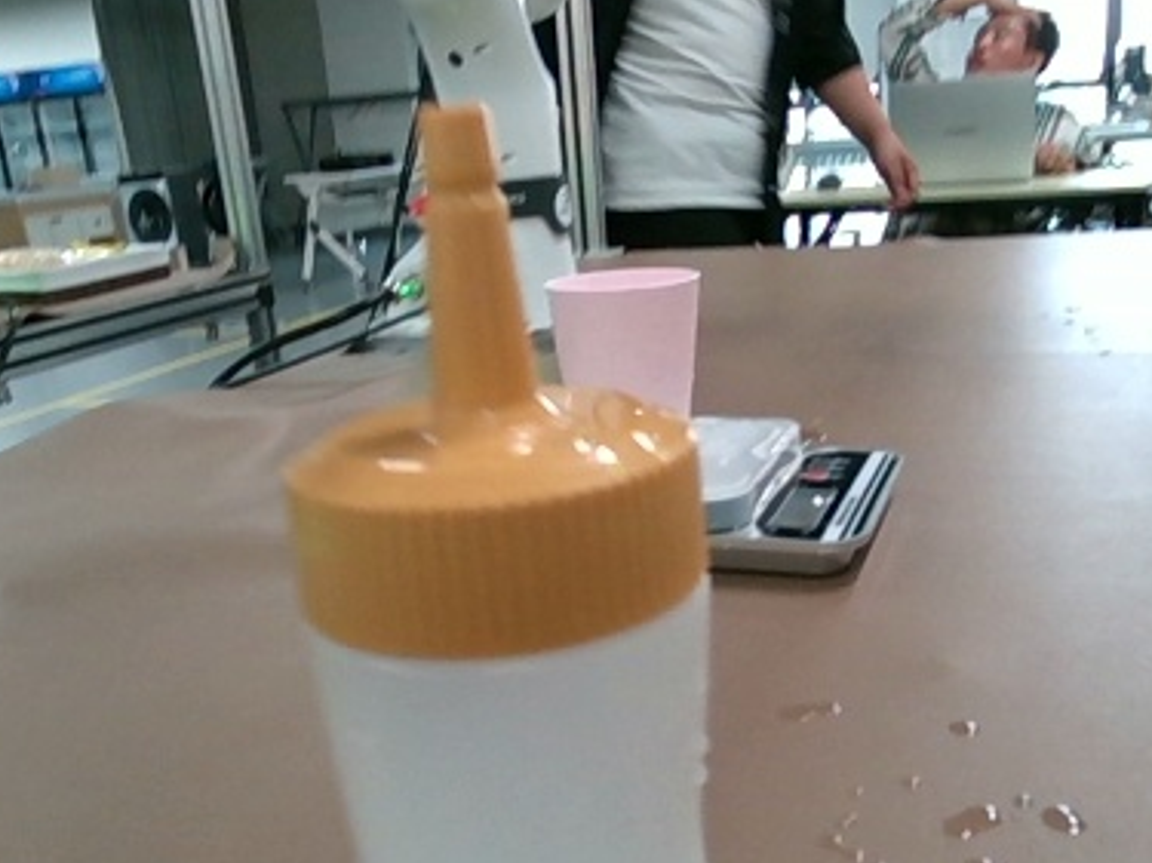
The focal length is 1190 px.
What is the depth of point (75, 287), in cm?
179.3
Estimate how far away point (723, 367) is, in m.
0.95
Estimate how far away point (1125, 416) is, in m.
0.74
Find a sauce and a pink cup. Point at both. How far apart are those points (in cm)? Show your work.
Sauce: at (532, 833), depth: about 14.2 cm
Pink cup: at (625, 339), depth: about 55.5 cm
Offset across the image: about 12.7 cm
Depth offset = 55.5 - 14.2 = 41.3 cm
Straight-line distance = sqrt(offset across the image^2 + depth offset^2) = sqrt(12.7^2 + 41.3^2) = 43.2 cm
